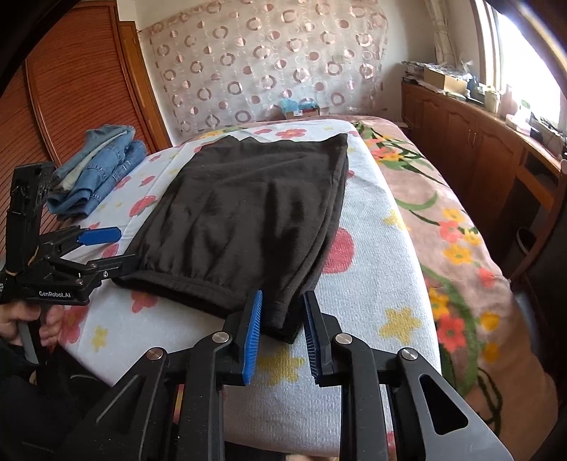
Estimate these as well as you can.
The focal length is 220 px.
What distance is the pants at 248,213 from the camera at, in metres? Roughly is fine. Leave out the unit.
0.21
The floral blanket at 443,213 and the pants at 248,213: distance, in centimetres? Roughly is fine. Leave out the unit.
62
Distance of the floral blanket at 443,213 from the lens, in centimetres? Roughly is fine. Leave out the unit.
53
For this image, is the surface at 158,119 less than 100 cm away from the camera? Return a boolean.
false
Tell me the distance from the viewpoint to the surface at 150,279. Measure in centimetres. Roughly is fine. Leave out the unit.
16
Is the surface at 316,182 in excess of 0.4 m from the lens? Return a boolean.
false
